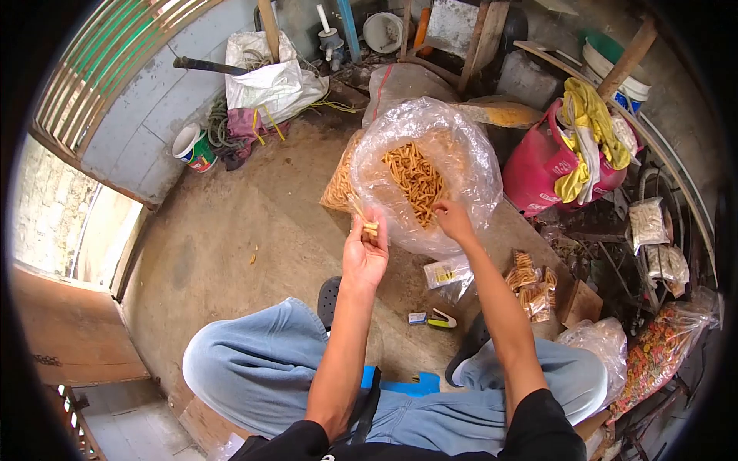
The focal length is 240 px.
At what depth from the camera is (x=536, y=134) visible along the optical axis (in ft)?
1.53

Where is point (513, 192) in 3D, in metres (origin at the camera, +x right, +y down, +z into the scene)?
(0.490, -0.165, 0.705)

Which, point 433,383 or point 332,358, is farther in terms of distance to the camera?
point 433,383

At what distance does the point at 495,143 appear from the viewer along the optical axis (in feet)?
2.31

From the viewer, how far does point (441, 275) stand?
68.7cm

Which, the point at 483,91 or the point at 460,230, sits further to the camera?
the point at 483,91

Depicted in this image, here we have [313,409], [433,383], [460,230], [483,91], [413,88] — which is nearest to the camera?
[313,409]

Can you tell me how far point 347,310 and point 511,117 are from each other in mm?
658

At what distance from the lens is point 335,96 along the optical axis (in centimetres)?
90.4

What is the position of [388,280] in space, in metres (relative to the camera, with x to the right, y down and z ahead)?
(0.050, 0.126, 0.719)

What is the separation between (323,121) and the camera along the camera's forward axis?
0.87 m

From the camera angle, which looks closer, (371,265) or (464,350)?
(371,265)

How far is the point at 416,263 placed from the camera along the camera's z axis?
0.73 m

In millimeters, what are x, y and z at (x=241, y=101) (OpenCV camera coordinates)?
(-525, -557, 718)

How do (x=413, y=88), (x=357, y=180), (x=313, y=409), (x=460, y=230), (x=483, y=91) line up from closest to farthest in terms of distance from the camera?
(x=313, y=409) → (x=460, y=230) → (x=357, y=180) → (x=413, y=88) → (x=483, y=91)

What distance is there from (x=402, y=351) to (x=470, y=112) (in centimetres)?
73.0

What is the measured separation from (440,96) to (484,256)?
0.61 m

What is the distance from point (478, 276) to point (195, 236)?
1056mm

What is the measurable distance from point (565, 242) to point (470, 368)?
0.65m

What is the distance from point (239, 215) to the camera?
820 mm

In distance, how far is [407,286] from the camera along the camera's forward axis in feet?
2.35

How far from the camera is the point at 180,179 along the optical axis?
89.1 centimetres

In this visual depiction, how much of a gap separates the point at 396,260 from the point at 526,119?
603 mm
